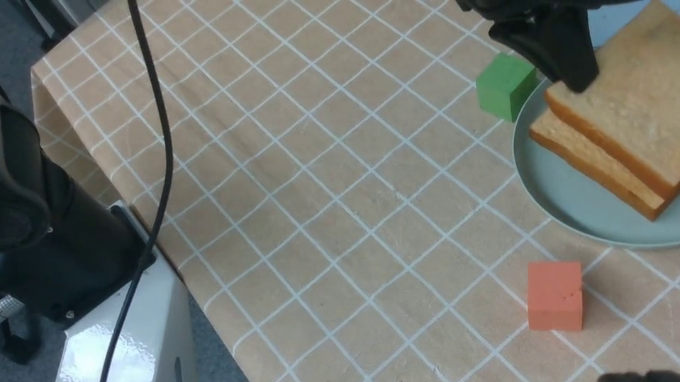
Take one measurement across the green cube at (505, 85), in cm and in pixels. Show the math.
True span ≈ 4.2 cm
Edge pixels: (482, 71), (526, 98)
Span in pixels = sqrt((526 - 482)^2 + (98 - 71)^2) = 52 px
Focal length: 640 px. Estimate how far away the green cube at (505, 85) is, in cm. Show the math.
Depth = focal length * true span / span in pixels = 640 * 4.2 / 52 = 51.7 cm
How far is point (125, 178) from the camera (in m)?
0.621
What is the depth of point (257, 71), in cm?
64.6
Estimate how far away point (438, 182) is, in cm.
52.8
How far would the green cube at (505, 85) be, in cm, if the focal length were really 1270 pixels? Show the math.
Depth = focal length * true span / span in pixels = 1270 * 4.2 / 52 = 102.6 cm
